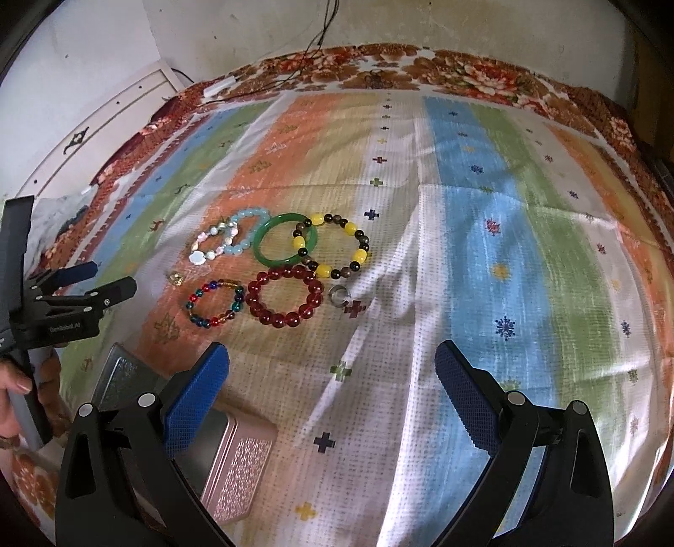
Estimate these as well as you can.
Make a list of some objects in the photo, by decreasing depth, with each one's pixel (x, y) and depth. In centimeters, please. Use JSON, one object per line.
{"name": "light blue bead bracelet", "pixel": [263, 214], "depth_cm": 30.6}
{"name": "white bead bracelet", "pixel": [229, 228], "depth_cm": 29.8}
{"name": "green jade bangle", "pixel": [311, 240], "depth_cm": 27.0}
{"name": "multicolored bead bracelet", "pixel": [239, 290], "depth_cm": 24.3}
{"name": "yellow and black bracelet", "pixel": [360, 256], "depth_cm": 24.1}
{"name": "silver ring", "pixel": [339, 296], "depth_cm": 22.9}
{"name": "red bead bracelet", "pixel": [265, 316], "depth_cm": 22.4}

